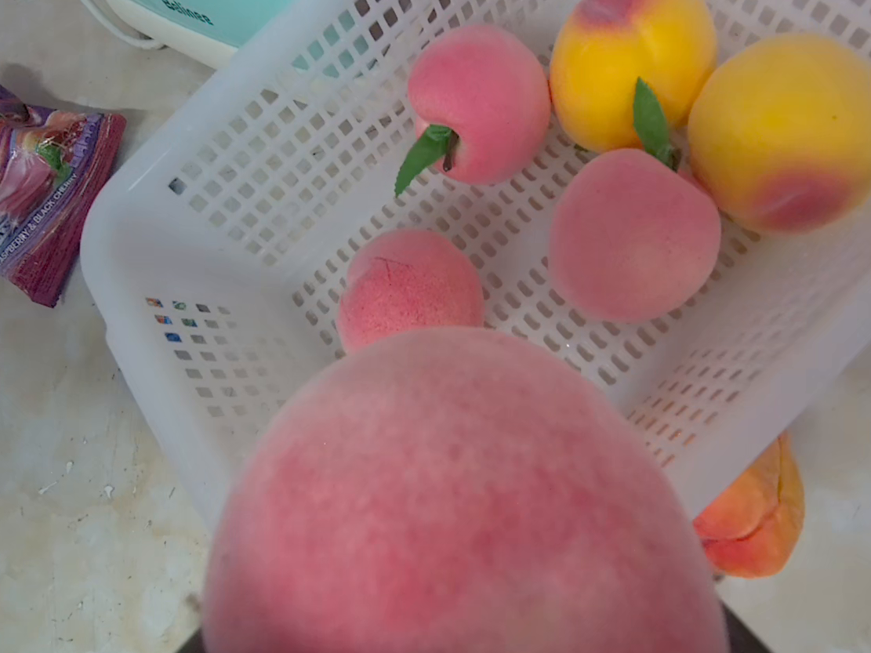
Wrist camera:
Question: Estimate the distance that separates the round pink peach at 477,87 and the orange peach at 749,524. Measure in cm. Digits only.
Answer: 21.4

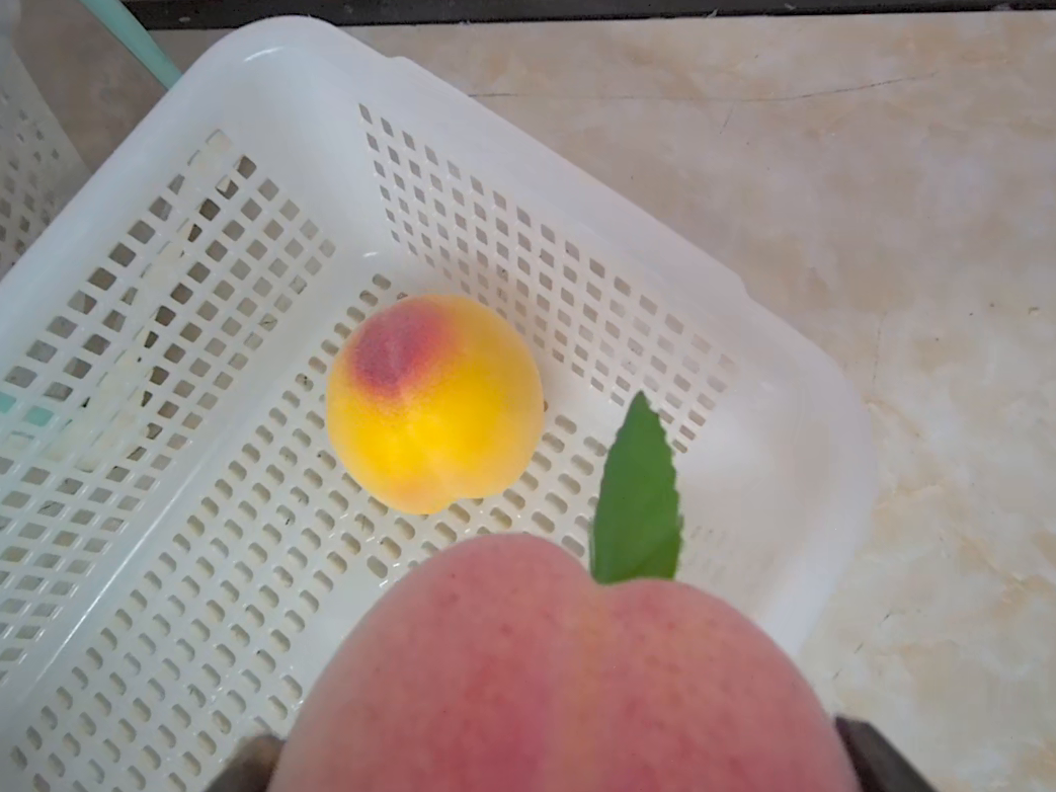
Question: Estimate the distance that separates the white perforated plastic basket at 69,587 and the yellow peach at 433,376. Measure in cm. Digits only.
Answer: 19.6

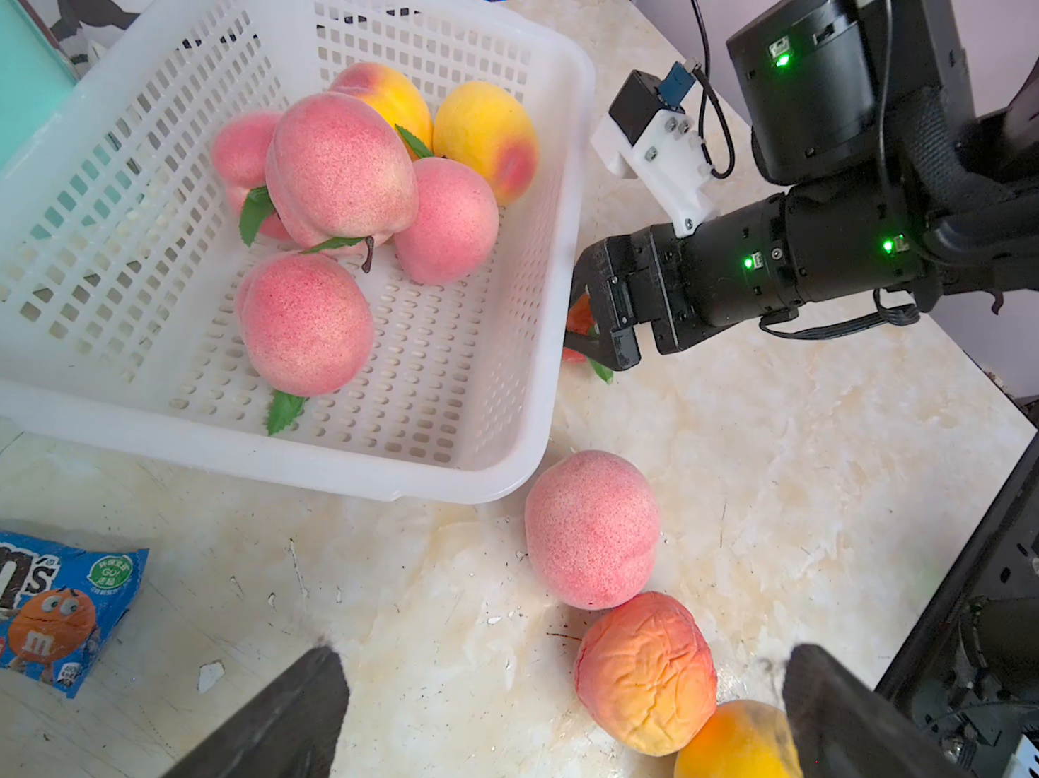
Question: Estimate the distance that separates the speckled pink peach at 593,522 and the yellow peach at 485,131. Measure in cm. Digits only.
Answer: 26.7

